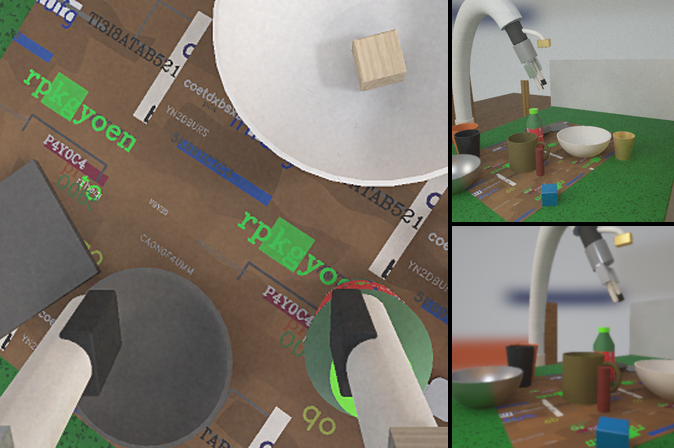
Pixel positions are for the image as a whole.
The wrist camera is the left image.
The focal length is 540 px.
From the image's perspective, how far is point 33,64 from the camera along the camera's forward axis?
1.319 feet

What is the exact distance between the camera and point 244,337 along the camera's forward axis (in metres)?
0.357

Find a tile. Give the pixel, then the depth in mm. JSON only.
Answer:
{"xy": [15, 250], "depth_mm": 391}

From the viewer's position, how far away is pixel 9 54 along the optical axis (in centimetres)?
40.7

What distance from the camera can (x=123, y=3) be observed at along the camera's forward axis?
15.27 inches

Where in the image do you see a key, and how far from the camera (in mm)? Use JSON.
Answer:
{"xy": [444, 398], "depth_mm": 323}

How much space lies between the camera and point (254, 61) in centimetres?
33.2

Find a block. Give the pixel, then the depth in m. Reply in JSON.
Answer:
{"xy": [378, 60], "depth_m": 0.320}

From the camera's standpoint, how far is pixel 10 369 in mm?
395

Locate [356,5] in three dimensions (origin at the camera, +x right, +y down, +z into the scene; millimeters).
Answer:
(87, -143, 346)

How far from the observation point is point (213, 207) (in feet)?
1.200

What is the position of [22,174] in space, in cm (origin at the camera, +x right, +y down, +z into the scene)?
(-14.4, -3.5, 39.3)

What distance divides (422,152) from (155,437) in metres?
0.241

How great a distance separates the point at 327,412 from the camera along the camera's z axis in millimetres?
342

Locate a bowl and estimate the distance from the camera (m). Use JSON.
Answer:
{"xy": [160, 362], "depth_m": 0.365}
